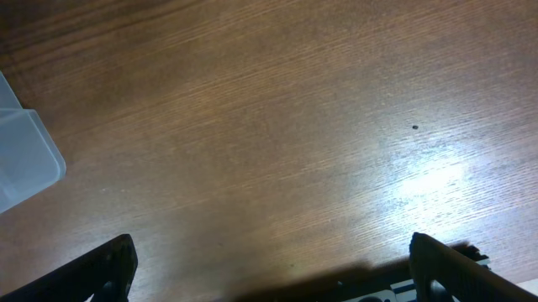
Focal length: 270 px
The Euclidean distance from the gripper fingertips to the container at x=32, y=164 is thirty centimetres.
